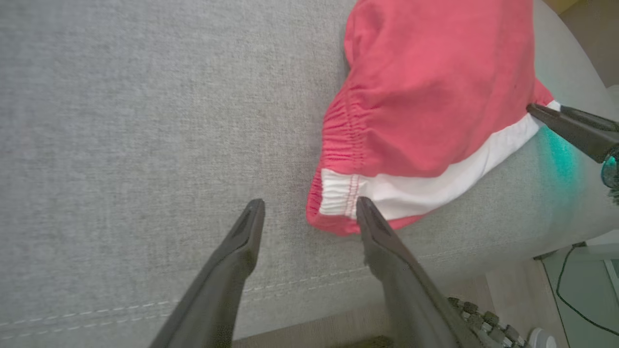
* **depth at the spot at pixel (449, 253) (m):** 0.178
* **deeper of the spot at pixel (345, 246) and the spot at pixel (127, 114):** spot at pixel (345, 246)
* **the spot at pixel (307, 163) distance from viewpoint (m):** 0.140
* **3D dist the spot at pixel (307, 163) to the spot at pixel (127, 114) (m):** 0.094
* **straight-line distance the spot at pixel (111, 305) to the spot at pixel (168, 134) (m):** 0.083
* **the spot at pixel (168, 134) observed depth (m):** 0.117
